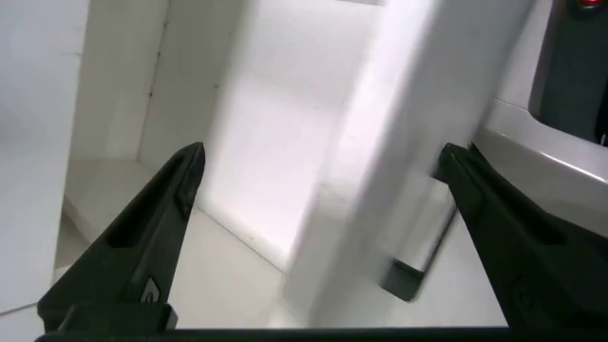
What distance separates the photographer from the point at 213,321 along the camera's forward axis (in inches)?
11.27

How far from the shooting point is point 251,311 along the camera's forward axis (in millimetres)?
312

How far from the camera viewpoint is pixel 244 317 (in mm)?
301
